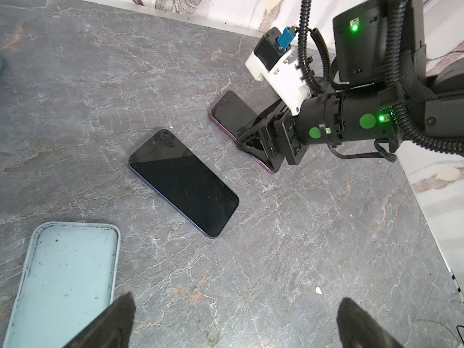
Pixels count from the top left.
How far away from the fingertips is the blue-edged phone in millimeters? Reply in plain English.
The blue-edged phone lies roughly 209 millimetres from the fingertips.
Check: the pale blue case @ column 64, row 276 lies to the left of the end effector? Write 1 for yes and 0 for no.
1
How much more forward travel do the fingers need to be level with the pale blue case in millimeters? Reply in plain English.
The axial distance from the jaws to the pale blue case is 89 millimetres.
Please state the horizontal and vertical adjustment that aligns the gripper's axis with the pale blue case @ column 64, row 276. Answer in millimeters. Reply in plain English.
In gripper coordinates, pointing the fingers straight at the pale blue case @ column 64, row 276 calls for a shift of 165 millimetres left and 82 millimetres down.
